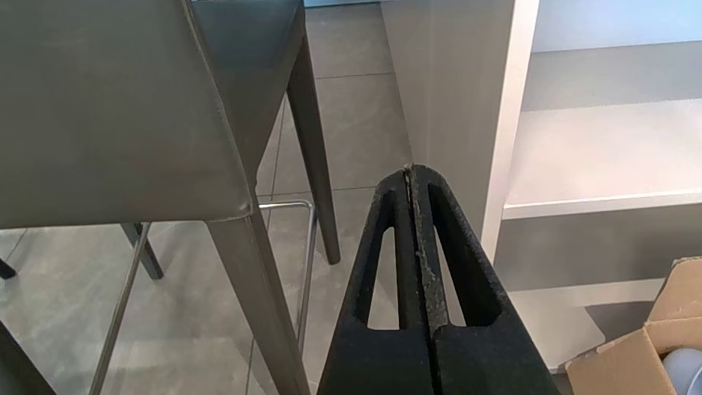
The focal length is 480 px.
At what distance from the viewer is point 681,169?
0.49 m

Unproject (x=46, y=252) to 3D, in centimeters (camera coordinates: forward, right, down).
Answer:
(113.0, -70.7, 12.7)

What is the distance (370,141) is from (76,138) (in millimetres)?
1041

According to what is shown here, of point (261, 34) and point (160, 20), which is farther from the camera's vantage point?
point (261, 34)

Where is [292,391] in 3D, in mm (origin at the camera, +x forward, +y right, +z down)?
(587, -72, 237)

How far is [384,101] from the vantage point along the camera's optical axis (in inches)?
58.94

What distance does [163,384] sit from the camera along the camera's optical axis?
859mm

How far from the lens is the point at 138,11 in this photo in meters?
0.28

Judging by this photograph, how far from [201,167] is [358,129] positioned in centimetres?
105.4

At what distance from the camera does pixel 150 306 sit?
986 mm

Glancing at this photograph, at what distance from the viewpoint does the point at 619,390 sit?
1.957 feet

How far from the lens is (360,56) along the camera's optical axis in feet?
5.65

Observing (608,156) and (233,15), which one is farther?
(233,15)

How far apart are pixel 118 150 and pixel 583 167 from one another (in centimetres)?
44.2

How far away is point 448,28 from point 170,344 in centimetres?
74.9

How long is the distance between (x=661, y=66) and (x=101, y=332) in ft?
3.51

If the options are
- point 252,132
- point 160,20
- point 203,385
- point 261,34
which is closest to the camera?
point 160,20

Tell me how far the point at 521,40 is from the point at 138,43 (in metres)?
0.26

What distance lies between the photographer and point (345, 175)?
4.086 feet

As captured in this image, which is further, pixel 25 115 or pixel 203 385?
pixel 203 385

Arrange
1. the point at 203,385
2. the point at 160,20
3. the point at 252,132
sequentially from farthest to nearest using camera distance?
1. the point at 203,385
2. the point at 252,132
3. the point at 160,20

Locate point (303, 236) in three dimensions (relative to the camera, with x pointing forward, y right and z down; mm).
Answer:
(1097, -108, 89)

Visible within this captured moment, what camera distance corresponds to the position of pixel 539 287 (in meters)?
0.80
